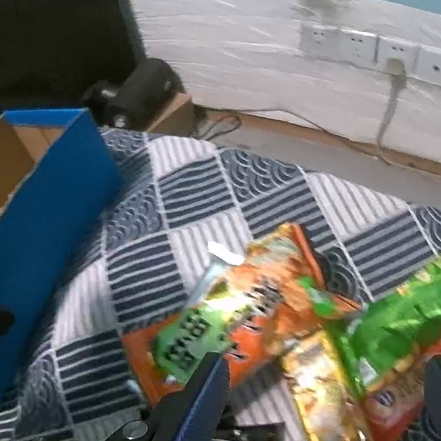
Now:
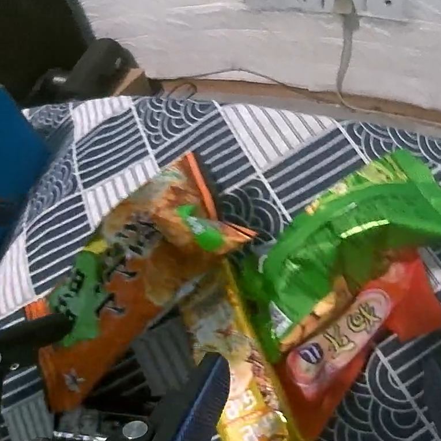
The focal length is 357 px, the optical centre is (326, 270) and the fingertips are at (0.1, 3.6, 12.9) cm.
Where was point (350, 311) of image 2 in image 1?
[415, 367]
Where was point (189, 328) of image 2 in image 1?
[290, 373]
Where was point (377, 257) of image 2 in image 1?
out of view
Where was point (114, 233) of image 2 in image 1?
[242, 292]
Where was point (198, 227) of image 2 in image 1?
[317, 298]
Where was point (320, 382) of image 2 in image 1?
[392, 421]
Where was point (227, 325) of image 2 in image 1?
[326, 374]
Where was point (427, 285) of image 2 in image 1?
out of view
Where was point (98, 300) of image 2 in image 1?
[221, 347]
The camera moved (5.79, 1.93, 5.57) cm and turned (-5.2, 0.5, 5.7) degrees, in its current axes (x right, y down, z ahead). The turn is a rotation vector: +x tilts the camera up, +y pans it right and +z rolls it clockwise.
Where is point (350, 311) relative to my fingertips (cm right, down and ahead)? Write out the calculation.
In image 1: (415, 367)
Lens distortion: too large to triangulate
Depth by eye ≈ 20.3 cm
Right of the camera = (x - centre x) · depth / focal length = (350 - 326) · 20.3 / 357 = 1.4 cm
Down from the camera = (y - centre y) · depth / focal length = (311 - 270) · 20.3 / 357 = 2.3 cm
From the fingertips = (right, down, depth) - fingertips = (1.4, 2.3, 20.3) - (0.1, 3.6, 12.9) = (1.3, -1.3, 7.4) cm
Between the fingers? no
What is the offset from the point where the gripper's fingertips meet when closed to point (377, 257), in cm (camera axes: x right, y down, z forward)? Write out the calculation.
In image 1: out of view, so can't triangulate
Depth by eye ≈ 18.9 cm
Right of the camera = (x - centre x) · depth / focal length = (377 - 326) · 18.9 / 357 = 2.7 cm
Down from the camera = (y - centre y) · depth / focal length = (257 - 270) · 18.9 / 357 = -0.7 cm
From the fingertips = (right, down, depth) - fingertips = (2.7, -0.7, 18.9) - (0.1, 3.6, 12.9) = (2.6, -4.3, 6.0) cm
Between the fingers? no
